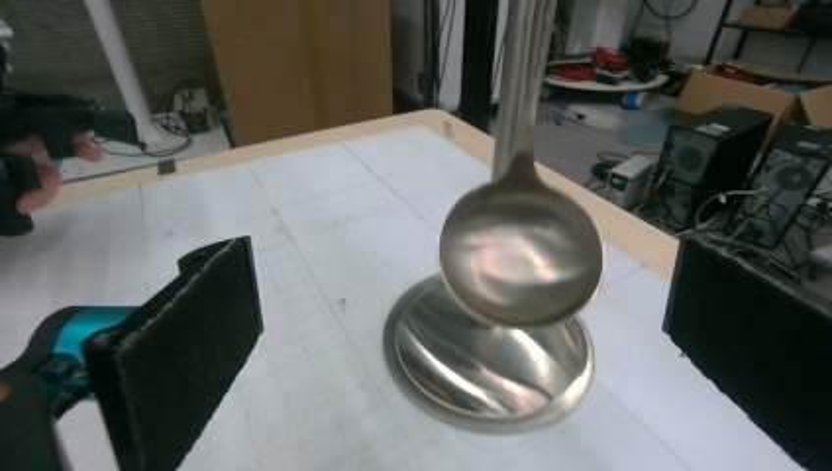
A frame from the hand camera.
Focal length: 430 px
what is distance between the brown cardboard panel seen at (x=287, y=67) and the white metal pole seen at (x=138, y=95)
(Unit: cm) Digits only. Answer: 71.1
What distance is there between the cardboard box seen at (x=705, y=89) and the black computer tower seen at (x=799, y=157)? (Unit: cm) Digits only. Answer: 112.6
